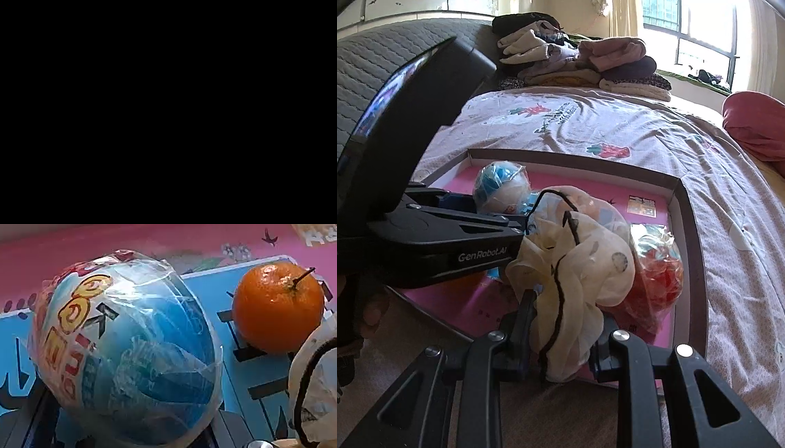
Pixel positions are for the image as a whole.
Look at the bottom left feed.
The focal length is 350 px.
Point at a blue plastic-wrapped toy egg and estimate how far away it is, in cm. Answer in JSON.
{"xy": [129, 351], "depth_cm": 7.6}
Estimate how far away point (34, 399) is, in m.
0.100
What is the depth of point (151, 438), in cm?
7.8
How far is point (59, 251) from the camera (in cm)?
17.7
